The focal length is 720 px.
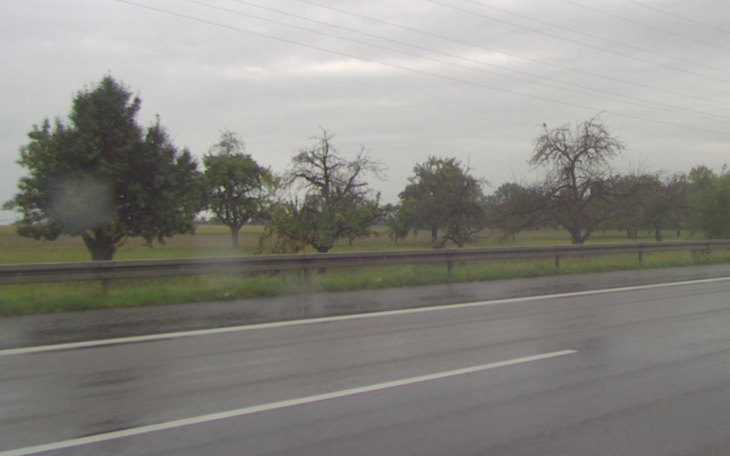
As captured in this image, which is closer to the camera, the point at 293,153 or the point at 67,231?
the point at 67,231

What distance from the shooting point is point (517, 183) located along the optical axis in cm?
4826

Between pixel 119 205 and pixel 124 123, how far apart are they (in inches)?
130

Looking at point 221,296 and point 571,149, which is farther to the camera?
point 571,149

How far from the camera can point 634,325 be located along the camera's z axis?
9.27 meters

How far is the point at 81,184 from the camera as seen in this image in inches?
1156

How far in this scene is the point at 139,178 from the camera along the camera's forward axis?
3057 centimetres

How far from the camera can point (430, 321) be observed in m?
9.96

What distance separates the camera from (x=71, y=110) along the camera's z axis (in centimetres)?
3027

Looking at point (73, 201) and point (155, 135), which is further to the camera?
point (155, 135)

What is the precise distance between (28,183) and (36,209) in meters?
2.04

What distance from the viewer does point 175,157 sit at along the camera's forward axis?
3036 centimetres

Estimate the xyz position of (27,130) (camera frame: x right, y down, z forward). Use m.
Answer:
(-12.46, -3.53, 28.32)

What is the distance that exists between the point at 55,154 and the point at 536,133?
91.9 feet

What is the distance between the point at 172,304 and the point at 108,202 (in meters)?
18.1

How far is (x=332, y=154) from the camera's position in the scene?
35.3 meters

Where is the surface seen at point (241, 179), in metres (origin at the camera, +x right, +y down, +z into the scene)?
(-8.75, -3.39, 53.26)

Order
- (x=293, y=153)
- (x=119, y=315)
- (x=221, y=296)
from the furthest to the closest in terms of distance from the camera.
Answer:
(x=293, y=153) > (x=221, y=296) > (x=119, y=315)

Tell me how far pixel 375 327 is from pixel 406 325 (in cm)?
42

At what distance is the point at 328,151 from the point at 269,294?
21.5 m

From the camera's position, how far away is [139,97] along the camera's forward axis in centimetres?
3090

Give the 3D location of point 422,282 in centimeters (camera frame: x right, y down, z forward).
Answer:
(129, 115, 1599)

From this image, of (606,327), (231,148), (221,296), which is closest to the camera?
(606,327)
